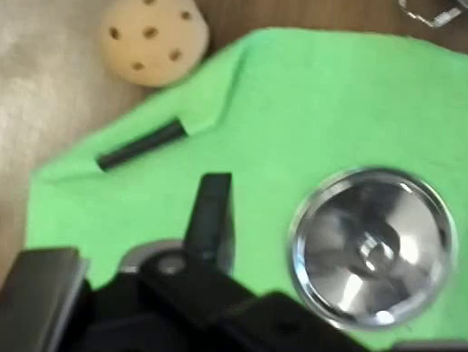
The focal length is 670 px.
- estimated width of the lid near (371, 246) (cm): 9.4
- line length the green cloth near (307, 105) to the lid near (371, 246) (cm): 8.9
